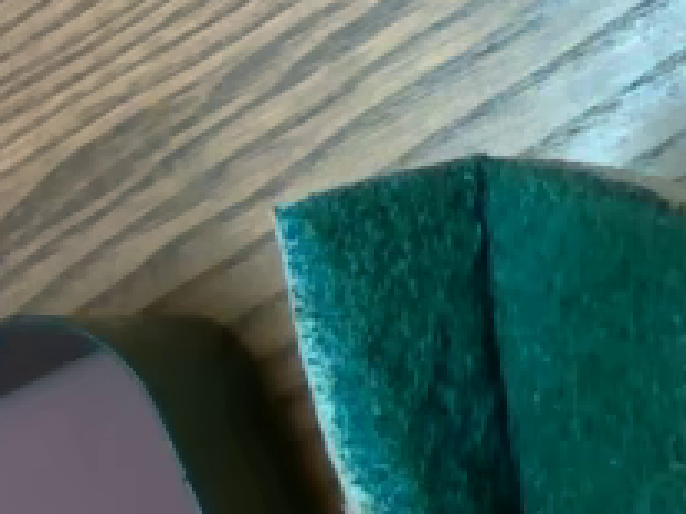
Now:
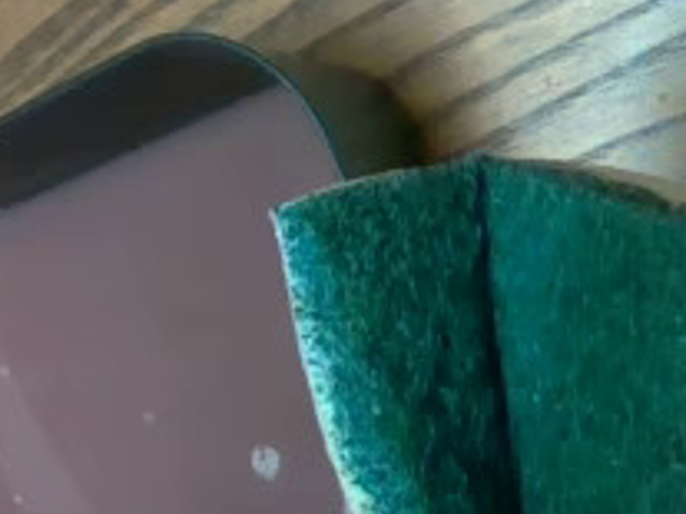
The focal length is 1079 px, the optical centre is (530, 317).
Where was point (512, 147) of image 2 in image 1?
hidden
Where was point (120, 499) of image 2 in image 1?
out of view
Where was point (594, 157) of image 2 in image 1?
hidden
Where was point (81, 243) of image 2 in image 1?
out of view
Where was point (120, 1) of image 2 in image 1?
out of view
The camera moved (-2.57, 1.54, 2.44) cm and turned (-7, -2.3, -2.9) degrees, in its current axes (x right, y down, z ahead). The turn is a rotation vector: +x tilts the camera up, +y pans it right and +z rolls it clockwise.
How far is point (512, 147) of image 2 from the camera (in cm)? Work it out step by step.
In image 1: hidden, so can't triangulate
Estimated depth: about 19.5 cm
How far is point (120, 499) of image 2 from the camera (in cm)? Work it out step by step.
In image 1: out of view, so can't triangulate
Estimated depth: about 24.5 cm
